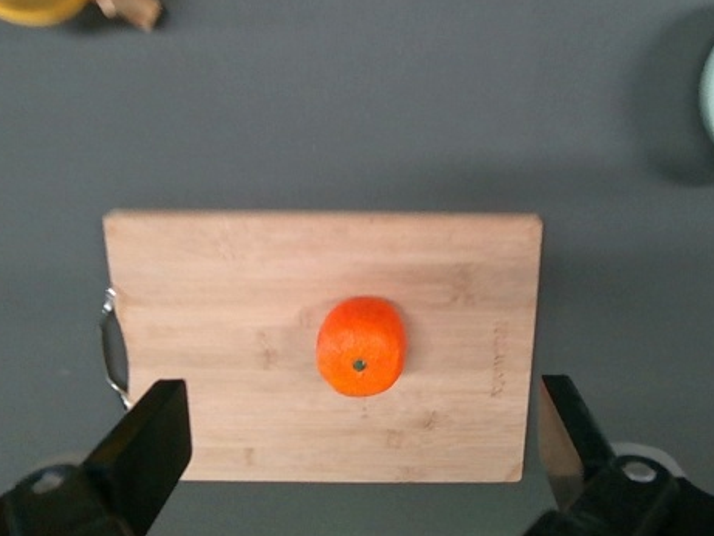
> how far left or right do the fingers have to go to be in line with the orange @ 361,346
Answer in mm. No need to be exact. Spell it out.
Twenty millimetres left
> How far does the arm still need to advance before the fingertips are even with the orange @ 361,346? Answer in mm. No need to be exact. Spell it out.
Two hundred forty-eight millimetres
